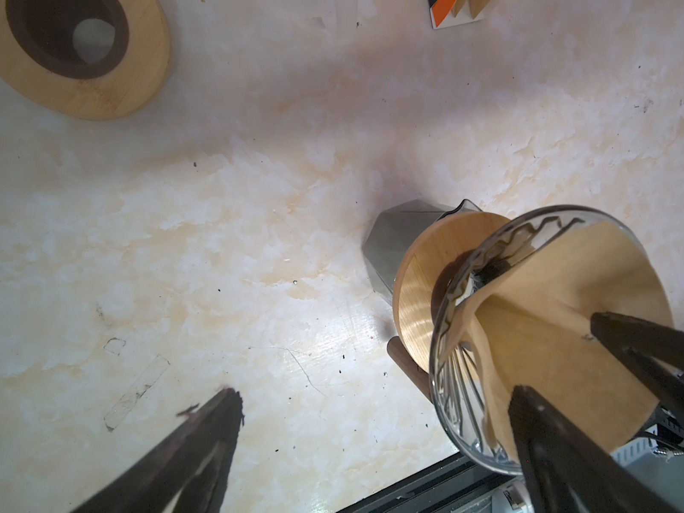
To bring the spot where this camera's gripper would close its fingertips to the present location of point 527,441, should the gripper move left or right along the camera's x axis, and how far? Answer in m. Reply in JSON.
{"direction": "right", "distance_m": 0.046}

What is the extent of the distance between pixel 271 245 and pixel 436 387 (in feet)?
0.593

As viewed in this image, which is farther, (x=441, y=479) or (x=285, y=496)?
(x=441, y=479)

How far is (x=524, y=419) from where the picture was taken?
8.4 centimetres

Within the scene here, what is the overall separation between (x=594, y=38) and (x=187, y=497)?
43.6 cm

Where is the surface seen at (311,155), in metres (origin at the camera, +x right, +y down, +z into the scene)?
(-0.025, -0.080, 0.242)

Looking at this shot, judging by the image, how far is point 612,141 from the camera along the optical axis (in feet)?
0.911

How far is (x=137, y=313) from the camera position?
0.812 ft

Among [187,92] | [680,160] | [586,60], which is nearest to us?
[187,92]

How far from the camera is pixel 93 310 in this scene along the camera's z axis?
243 mm

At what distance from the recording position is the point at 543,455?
0.076 m

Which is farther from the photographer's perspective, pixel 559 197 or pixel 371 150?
pixel 559 197

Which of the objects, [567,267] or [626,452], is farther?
[626,452]

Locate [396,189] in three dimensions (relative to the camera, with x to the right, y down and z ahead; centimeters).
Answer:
(5.1, -5.8, 25.6)

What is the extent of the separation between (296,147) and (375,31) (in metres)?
0.113

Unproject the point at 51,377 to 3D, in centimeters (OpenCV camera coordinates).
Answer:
(-21.8, 8.5, 24.8)

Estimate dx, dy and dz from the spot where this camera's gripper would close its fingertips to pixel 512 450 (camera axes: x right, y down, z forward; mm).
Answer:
(64, 31, 24)

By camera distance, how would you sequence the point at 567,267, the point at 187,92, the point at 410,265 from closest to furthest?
the point at 567,267 → the point at 410,265 → the point at 187,92

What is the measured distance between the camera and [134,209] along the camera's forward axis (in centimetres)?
23.4

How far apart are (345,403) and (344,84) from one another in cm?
27.3

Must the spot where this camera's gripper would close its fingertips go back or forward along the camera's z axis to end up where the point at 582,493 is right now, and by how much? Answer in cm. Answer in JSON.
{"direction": "back", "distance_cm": 3.5}

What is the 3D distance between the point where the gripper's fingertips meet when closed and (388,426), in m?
0.236

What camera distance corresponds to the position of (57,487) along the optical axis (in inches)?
10.36

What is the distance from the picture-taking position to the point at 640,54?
264 millimetres

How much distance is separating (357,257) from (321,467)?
0.198 metres

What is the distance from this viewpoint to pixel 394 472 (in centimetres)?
30.8

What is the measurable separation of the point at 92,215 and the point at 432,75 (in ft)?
0.955
